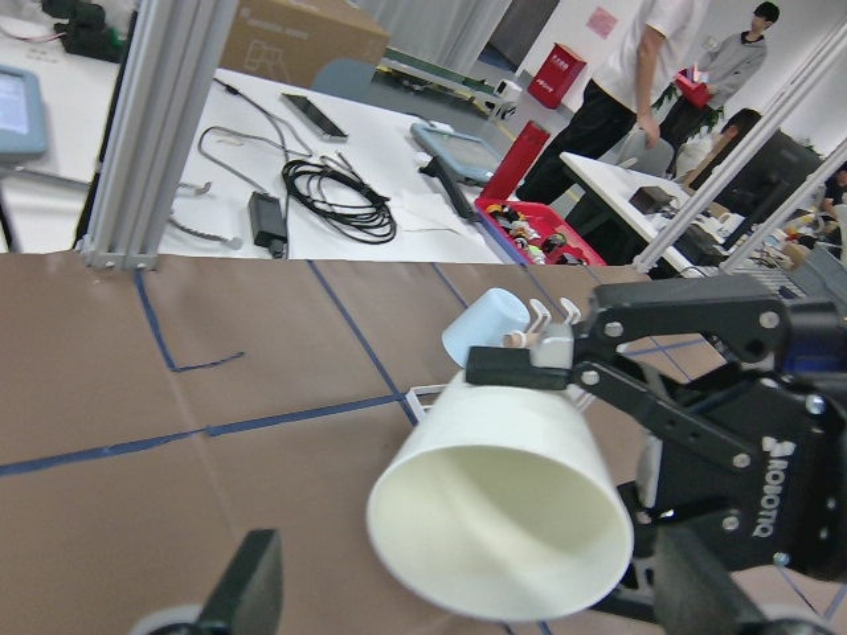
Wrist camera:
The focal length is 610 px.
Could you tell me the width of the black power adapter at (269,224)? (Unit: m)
0.052

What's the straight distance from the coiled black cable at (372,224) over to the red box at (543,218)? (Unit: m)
0.588

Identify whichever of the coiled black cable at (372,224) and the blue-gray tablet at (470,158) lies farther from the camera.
blue-gray tablet

